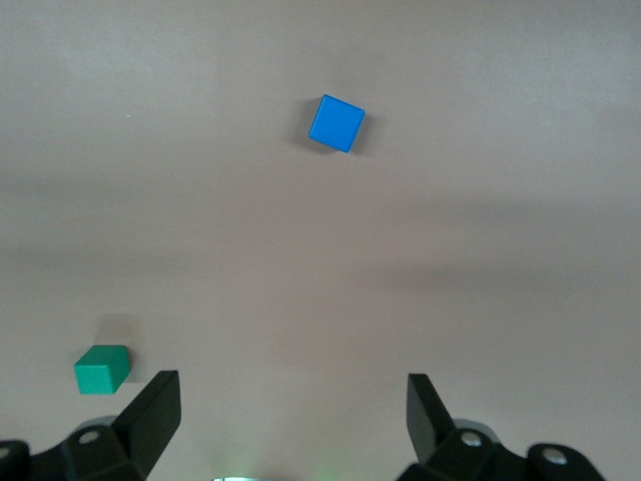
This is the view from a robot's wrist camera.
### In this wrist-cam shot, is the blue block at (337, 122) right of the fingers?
Yep

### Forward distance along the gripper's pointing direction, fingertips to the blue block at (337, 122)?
11 inches

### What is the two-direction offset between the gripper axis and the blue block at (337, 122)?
Right by 1 inch; up by 6 inches

